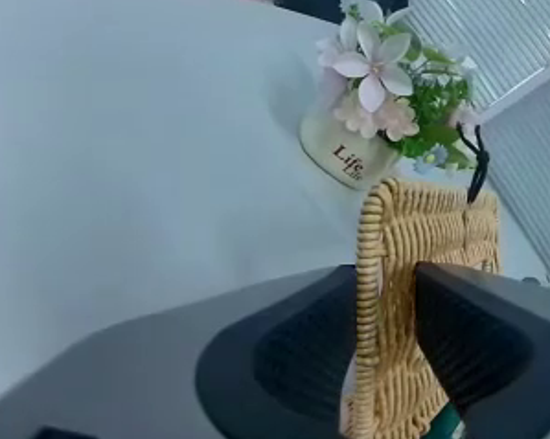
Can you tell if the point at (304, 331) is more than 50 millimeters away from the camera? (Y/N) Answer: Y
Is the point at (190, 195) further away from the camera than the point at (458, 6)? (Y/N) Answer: N
What's the distance to the point at (140, 259) from the camera position, in millimetres? Answer: I'd estimate 191 millimeters.
hey which is further back, the point at (315, 54) or the point at (216, 237) Answer: The point at (315, 54) is further.
From the camera, how far is the point at (212, 28), in millimetres? Answer: 304 millimeters or so.
what is distance between the point at (140, 259) and the point at (212, 28)
Answer in millimetres. Answer: roughly 276 millimeters
